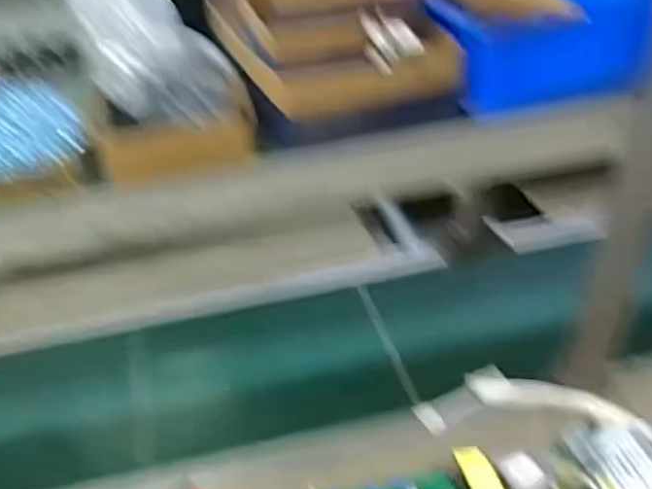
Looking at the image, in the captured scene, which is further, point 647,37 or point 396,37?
point 647,37

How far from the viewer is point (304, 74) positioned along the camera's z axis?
0.629 meters

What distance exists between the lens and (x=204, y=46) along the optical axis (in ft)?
2.411

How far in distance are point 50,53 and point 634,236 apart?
908mm

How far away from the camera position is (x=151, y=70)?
0.624 m

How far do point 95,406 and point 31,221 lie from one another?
0.487 metres

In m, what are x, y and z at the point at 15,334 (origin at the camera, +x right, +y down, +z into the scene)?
(-0.541, 0.157, 1.163)

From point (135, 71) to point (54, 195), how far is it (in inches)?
5.14

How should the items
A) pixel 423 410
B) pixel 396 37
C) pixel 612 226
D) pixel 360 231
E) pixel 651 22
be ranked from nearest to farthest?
1. pixel 423 410
2. pixel 396 37
3. pixel 651 22
4. pixel 612 226
5. pixel 360 231

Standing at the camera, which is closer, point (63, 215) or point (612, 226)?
point (63, 215)

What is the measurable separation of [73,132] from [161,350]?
0.454 metres

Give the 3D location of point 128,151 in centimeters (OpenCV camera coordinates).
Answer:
(-18.1, -8.4, 63.6)

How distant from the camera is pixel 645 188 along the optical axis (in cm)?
73.4

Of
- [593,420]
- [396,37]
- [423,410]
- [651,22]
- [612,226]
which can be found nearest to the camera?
[593,420]

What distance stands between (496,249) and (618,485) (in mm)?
828

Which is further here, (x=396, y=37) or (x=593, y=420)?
(x=396, y=37)

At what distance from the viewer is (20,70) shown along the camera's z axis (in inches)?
44.11

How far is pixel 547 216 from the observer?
1.298m

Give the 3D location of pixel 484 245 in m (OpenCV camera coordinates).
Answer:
(0.267, 0.005, 1.203)

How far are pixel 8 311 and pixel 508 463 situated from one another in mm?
1024

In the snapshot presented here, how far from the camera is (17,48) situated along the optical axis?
3.592 feet

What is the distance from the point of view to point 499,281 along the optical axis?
1.208m

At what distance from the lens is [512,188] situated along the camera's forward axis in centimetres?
132.0
